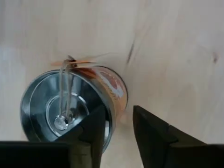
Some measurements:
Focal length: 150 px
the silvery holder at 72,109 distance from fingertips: 3.4 cm
